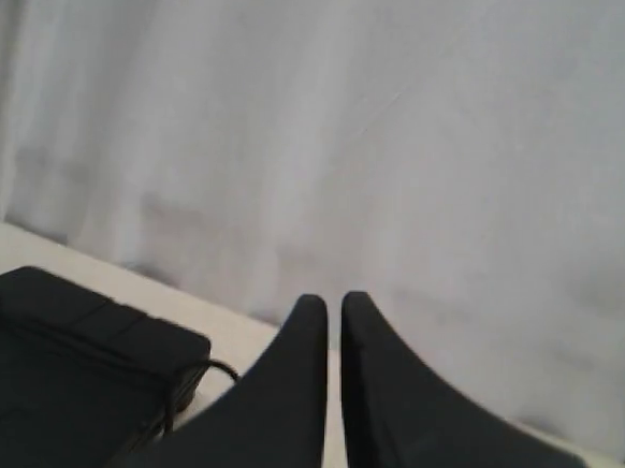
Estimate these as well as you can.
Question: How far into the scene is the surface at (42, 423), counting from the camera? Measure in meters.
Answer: 0.36 meters.

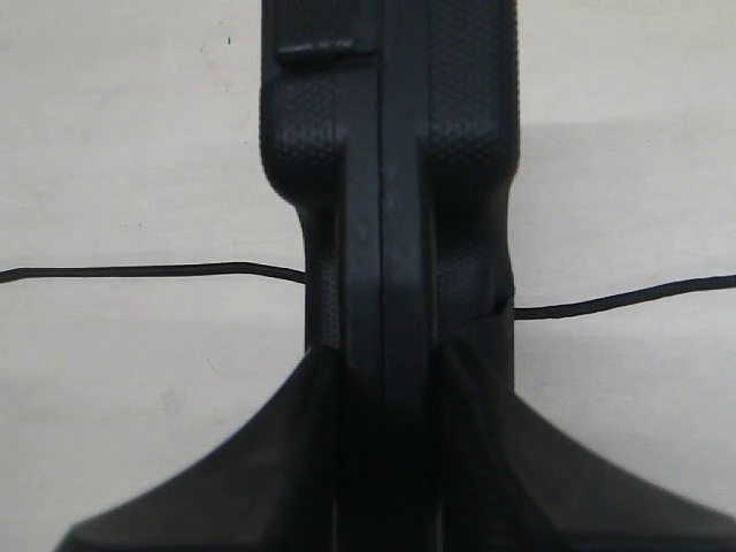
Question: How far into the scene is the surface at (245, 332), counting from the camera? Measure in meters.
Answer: 0.35 meters.

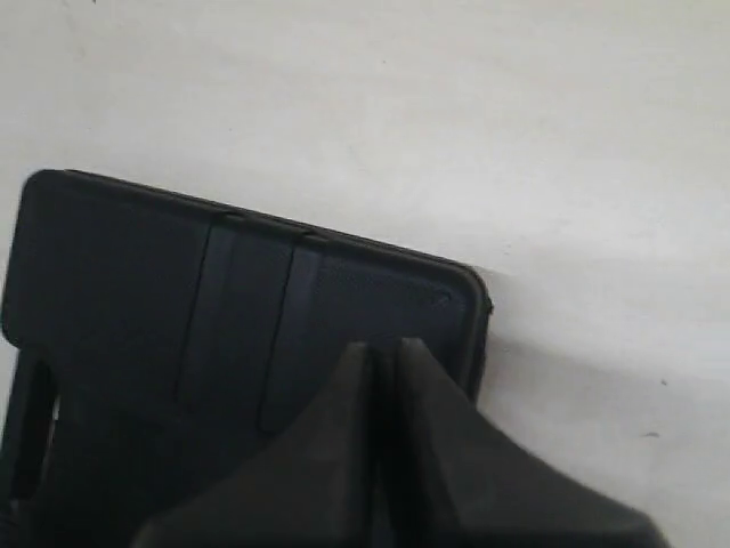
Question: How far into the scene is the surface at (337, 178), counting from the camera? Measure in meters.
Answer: 0.28 meters.

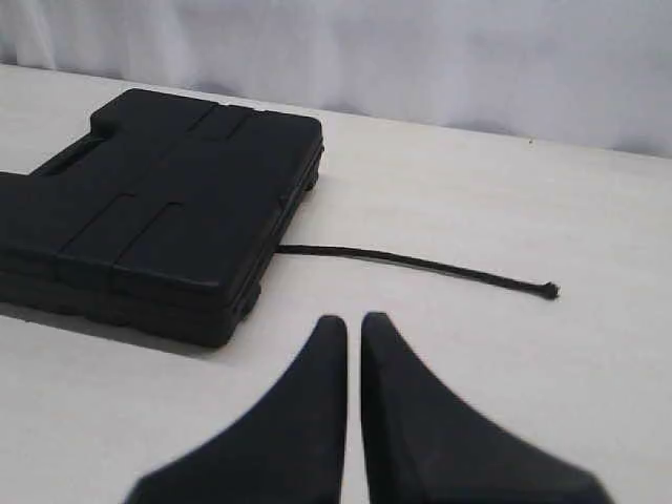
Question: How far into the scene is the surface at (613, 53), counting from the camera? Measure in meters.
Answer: 0.60 meters.

